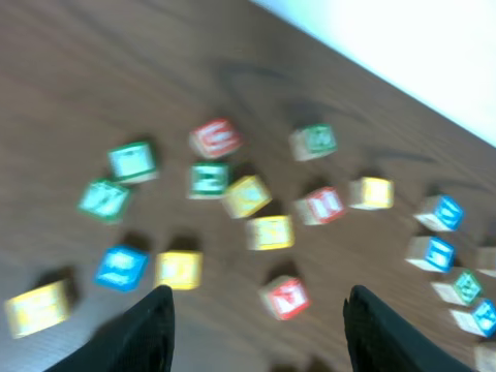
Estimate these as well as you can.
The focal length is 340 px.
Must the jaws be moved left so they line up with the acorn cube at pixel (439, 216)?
No
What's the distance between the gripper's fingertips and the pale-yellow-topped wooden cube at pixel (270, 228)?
~22.3 cm
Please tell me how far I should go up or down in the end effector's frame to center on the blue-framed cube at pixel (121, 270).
Down 11.1 cm
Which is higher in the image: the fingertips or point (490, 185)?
Point (490, 185)
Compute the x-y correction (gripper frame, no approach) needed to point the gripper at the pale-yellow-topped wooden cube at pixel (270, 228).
Right 1.2 cm, down 10.4 cm
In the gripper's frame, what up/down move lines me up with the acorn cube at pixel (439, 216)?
Down 12.3 cm
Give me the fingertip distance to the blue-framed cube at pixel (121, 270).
~21.4 cm
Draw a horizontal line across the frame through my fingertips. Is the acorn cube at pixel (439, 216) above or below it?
Above
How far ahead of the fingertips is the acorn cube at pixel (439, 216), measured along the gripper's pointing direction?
~25.1 cm
